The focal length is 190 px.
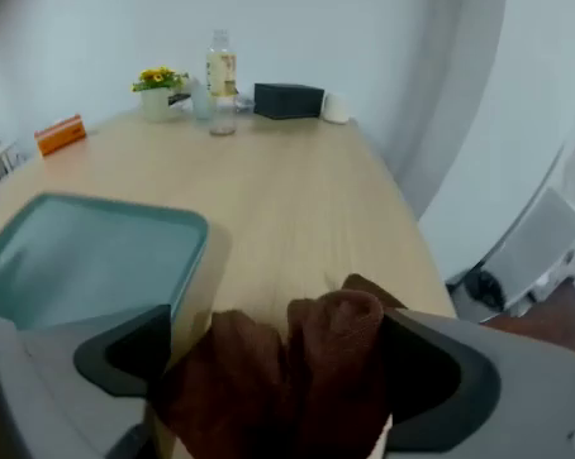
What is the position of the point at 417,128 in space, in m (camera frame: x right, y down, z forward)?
(0.589, -0.442, 0.700)

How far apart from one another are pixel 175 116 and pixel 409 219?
2.239 feet

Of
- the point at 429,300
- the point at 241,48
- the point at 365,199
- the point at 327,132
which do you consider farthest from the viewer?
the point at 241,48

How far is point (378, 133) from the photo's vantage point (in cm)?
74.7

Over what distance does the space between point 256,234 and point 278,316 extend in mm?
82

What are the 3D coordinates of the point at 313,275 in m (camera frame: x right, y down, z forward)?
(0.021, 0.037, 0.154)

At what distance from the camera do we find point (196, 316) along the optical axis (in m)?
0.12

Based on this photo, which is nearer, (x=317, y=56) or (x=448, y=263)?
(x=317, y=56)

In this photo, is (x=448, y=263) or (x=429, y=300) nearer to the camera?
(x=429, y=300)

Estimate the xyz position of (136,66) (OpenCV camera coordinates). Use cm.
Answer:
(-73.1, -79.0, 57.1)

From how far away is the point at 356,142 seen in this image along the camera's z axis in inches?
17.23

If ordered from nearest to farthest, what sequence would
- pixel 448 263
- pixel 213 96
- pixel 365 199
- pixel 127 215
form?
pixel 127 215, pixel 365 199, pixel 213 96, pixel 448 263

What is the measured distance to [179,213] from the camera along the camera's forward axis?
0.582ft

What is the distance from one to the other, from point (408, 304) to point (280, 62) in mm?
856

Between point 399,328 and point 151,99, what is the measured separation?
0.66m

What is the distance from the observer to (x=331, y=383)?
7.9cm

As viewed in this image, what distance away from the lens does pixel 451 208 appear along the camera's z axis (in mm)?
664

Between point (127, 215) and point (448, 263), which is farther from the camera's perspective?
point (448, 263)

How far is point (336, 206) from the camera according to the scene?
0.23 m

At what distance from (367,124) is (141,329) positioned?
926 mm

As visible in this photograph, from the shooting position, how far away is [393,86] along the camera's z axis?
60.3cm

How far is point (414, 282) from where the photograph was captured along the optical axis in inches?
6.13

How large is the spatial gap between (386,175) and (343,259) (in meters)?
0.23
